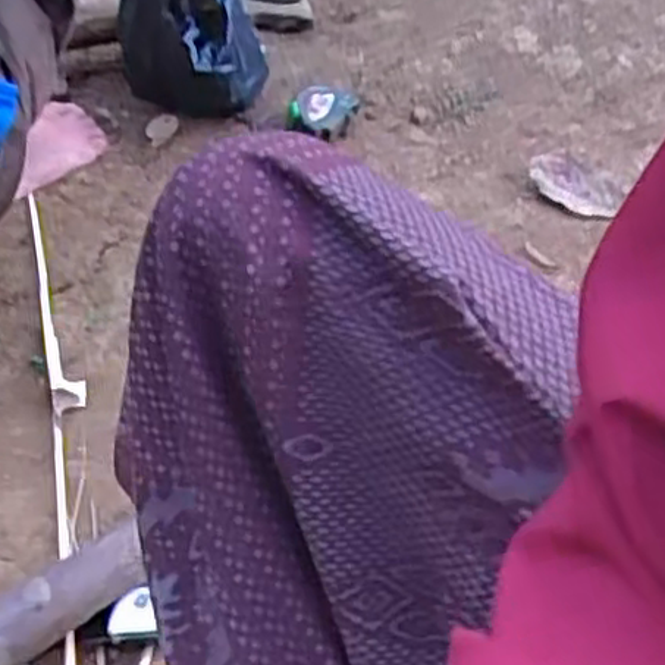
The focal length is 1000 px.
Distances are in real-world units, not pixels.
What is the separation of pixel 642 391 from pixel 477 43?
1.15 metres

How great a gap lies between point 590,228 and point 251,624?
2.616 ft

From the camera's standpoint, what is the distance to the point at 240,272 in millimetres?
383

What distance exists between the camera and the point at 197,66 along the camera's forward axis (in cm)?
109.5

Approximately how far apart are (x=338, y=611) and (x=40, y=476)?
48.7 centimetres

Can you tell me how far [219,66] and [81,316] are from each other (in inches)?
13.11

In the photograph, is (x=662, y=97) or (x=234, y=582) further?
(x=662, y=97)

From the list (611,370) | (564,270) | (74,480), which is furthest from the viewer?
(564,270)

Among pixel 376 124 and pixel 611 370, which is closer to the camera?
pixel 611 370

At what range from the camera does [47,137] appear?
3.603 ft

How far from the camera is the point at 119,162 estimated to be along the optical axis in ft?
3.66

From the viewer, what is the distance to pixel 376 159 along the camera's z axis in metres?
1.16

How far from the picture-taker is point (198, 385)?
39.8 cm

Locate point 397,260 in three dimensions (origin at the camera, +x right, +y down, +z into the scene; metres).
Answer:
(0.023, -0.026, 0.362)

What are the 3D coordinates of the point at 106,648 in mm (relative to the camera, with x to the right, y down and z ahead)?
(-163, 227, 712)

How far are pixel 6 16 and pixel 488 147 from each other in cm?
59.7

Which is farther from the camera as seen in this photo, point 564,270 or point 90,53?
point 90,53

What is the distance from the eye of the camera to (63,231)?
3.368 feet

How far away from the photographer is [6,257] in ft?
3.28

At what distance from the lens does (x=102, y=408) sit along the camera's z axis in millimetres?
863

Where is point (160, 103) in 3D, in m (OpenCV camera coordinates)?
(-0.206, -0.275, 1.204)

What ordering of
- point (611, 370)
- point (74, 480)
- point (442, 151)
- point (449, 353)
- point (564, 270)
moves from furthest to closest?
1. point (442, 151)
2. point (564, 270)
3. point (74, 480)
4. point (449, 353)
5. point (611, 370)
